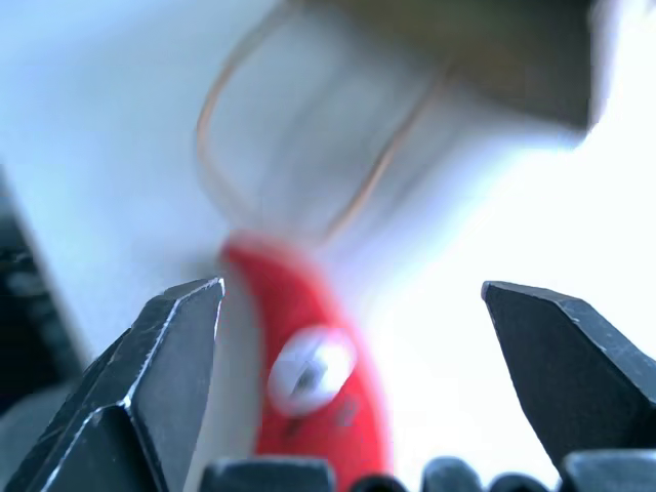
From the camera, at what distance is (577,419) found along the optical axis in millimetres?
69

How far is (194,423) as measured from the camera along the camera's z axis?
7.7cm

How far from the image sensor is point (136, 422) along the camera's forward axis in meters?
0.059

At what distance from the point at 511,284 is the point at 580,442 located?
0.039 m

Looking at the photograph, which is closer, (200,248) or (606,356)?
(606,356)

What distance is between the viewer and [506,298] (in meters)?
0.095

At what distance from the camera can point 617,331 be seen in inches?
2.72

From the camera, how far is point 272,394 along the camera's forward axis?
130 millimetres

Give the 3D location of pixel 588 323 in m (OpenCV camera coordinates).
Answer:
(0.047, 0.014, 0.071)

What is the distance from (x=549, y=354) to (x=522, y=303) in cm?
1.4

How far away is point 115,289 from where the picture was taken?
0.168 meters

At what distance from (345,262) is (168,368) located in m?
0.104

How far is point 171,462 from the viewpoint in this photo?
0.067m

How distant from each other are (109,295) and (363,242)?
0.108m

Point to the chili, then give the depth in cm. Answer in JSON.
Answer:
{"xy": [306, 373], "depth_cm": 12.6}

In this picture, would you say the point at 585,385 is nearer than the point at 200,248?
Yes

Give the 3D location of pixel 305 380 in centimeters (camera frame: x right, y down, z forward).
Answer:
(-0.5, 4.2, 12.5)

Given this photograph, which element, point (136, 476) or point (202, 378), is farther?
point (202, 378)
